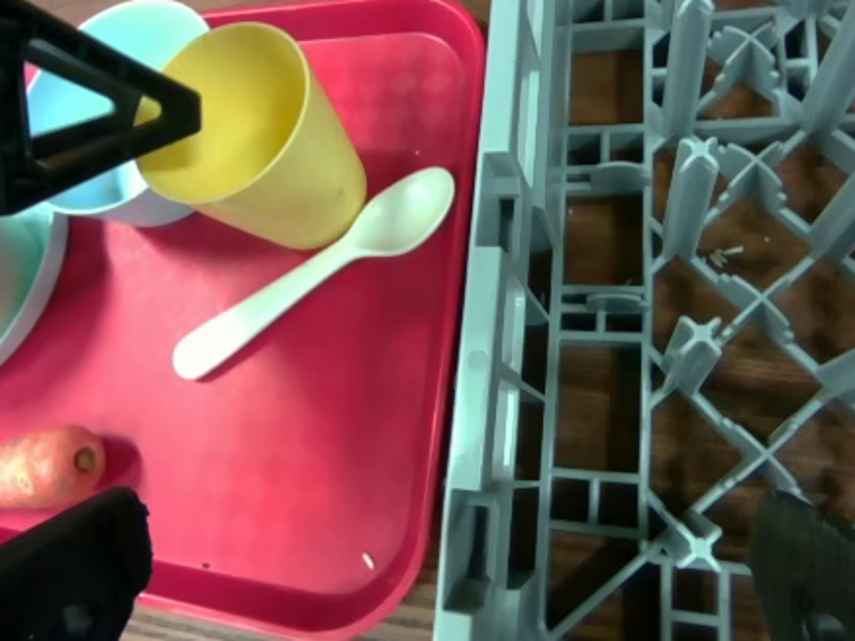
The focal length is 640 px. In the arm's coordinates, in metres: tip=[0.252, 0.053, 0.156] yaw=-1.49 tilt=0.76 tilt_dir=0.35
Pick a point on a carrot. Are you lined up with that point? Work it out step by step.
Carrot: pixel (36, 473)
Spot straight below the gripper: (549, 499)
Error right in the image: about -0.222 m
Error up in the image: about 0.008 m
Image right, in the arm's axes = (cos(yaw), sin(yaw)) = (cos(-1.49), sin(-1.49)) = (0.081, -0.997)
Image up, in the arm's axes = (-sin(yaw), cos(yaw)) = (0.997, 0.081)
Move = error right * image right + error up * image up = -0.222 * (0.081, -0.997) + 0.008 * (0.997, 0.081) = (-0.010, 0.222) m
Goal = tip + move = (0.252, 0.053) + (-0.010, 0.222) = (0.242, 0.275) m
Length of the move = sqrt((-0.010)^2 + 0.222^2) = 0.222 m
Lined up (within 0.02 m)? 0.222 >= 0.02, so no
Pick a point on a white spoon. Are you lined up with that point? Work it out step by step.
White spoon: pixel (402, 216)
Spot straight below the gripper: (549, 499)
Error right in the image: about -0.061 m
Error up in the image: about 0.122 m
Image right, in the arm's axes = (cos(yaw), sin(yaw)) = (cos(-1.49), sin(-1.49)) = (0.081, -0.997)
Image up, in the arm's axes = (-sin(yaw), cos(yaw)) = (0.997, 0.081)
Move = error right * image right + error up * image up = -0.061 * (0.081, -0.997) + 0.122 * (0.997, 0.081) = (0.117, 0.071) m
Goal = tip + move = (0.252, 0.053) + (0.117, 0.071) = (0.369, 0.124) m
Length of the move = sqrt(0.117^2 + 0.071^2) = 0.137 m
Lined up (within 0.02 m)? 0.137 >= 0.02, so no
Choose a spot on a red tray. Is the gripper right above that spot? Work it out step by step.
Red tray: pixel (277, 457)
Spot straight below the gripper: (549, 499)
Error right in the image: about -0.121 m
Error up in the image: about 0.016 m
Image right, in the arm's axes = (cos(yaw), sin(yaw)) = (cos(-1.49), sin(-1.49)) = (0.081, -0.997)
Image up, in the arm's axes = (-sin(yaw), cos(yaw)) = (0.997, 0.081)
Move = error right * image right + error up * image up = -0.121 * (0.081, -0.997) + 0.016 * (0.997, 0.081) = (0.006, 0.122) m
Goal = tip + move = (0.252, 0.053) + (0.006, 0.122) = (0.258, 0.175) m
Length of the move = sqrt(0.006^2 + 0.122^2) = 0.122 m
Lined up (within 0.02 m)? 0.122 >= 0.02, so no
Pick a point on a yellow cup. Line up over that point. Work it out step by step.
Yellow cup: pixel (289, 191)
Spot straight below the gripper: (549, 499)
Error right in the image: about -0.089 m
Error up in the image: about 0.113 m
Image right, in the arm's axes = (cos(yaw), sin(yaw)) = (cos(-1.49), sin(-1.49)) = (0.081, -0.997)
Image up, in the arm's axes = (-sin(yaw), cos(yaw)) = (0.997, 0.081)
Move = error right * image right + error up * image up = -0.089 * (0.081, -0.997) + 0.113 * (0.997, 0.081) = (0.105, 0.098) m
Goal = tip + move = (0.252, 0.053) + (0.105, 0.098) = (0.357, 0.151) m
Length of the move = sqrt(0.105^2 + 0.098^2) = 0.144 m
Lined up to begin with (within 0.02 m)? 0.144 >= 0.02, so no
